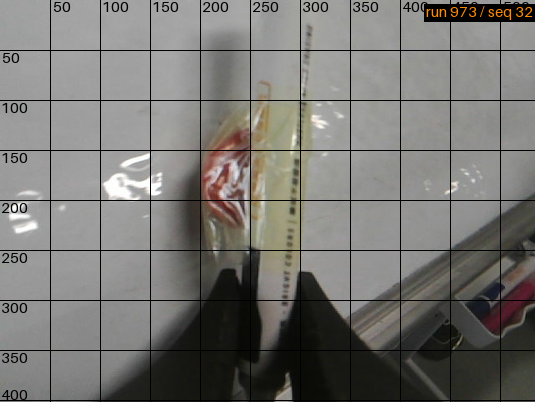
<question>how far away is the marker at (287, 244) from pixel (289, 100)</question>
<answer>3.5 centimeters</answer>
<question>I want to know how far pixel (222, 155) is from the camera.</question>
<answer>11.3 centimeters</answer>
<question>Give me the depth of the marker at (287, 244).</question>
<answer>10.0 centimeters</answer>
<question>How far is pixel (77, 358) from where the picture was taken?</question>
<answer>12.2 centimeters</answer>
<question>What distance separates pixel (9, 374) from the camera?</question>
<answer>11.3 centimeters</answer>
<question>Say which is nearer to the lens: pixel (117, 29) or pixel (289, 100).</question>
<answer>pixel (289, 100)</answer>
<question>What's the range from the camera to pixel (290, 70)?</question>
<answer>9.9 centimeters</answer>
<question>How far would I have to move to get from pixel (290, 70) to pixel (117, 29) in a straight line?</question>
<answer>5.8 centimeters</answer>
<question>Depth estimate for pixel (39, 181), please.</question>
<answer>11.4 centimeters</answer>
